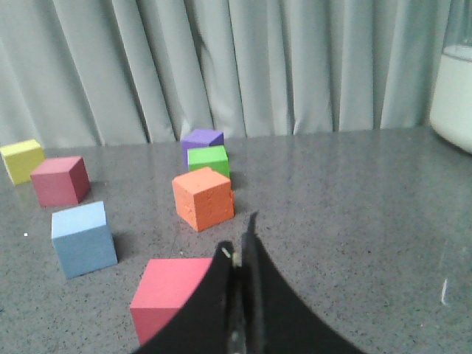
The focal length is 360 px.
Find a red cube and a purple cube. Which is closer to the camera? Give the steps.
Red cube: at (60, 180), depth ≈ 56.4 cm
Purple cube: at (200, 138), depth ≈ 65.0 cm
Comparison: 56.4 < 65.0
Closer: red cube
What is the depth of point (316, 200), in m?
0.538
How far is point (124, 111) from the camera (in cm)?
78.7
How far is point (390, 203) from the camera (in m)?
0.519
